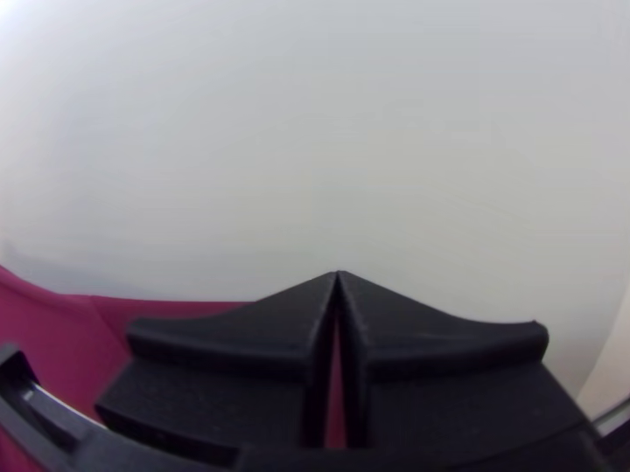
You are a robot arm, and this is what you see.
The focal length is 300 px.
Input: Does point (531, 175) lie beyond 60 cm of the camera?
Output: No
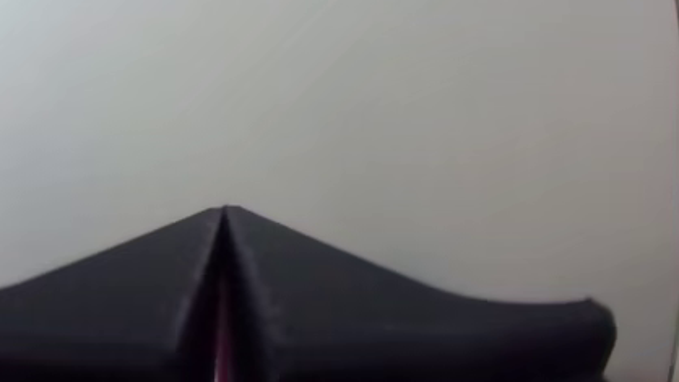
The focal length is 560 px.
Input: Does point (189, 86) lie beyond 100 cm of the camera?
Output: No
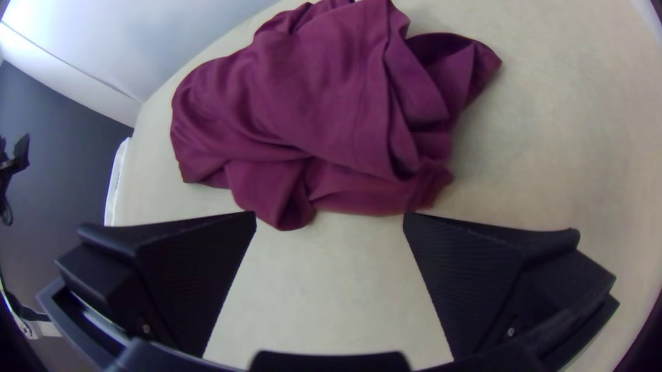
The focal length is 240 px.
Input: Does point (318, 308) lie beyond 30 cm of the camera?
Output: No
